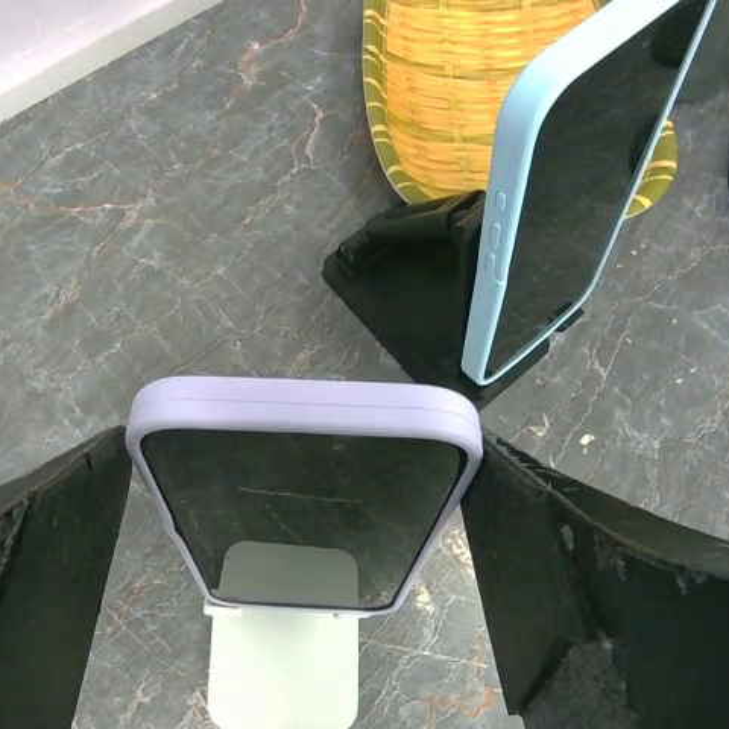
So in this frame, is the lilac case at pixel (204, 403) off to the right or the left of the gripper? Left.
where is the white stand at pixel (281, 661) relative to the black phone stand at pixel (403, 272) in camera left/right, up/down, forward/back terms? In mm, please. 63 mm to the left, 180 mm down, 53 mm back.
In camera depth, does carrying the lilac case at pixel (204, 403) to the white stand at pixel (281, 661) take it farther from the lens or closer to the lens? Farther.
